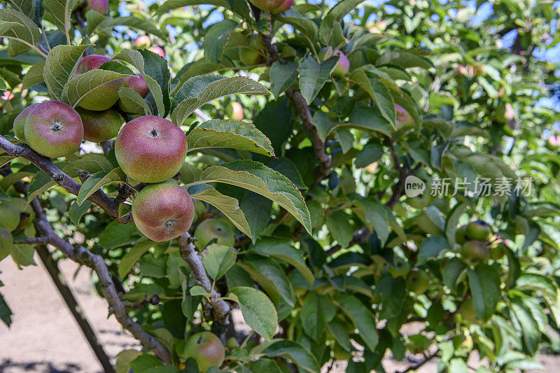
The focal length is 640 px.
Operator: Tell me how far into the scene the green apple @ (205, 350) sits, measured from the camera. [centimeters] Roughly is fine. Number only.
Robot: 75
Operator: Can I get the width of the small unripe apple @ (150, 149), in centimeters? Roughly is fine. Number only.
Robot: 6
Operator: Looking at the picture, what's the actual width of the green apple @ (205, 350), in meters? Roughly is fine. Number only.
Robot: 0.05
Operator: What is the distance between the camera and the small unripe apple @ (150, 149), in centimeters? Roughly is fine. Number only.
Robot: 54
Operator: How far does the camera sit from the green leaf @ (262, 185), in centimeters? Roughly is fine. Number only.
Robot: 56
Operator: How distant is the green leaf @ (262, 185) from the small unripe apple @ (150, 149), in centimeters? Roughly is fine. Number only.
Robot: 10
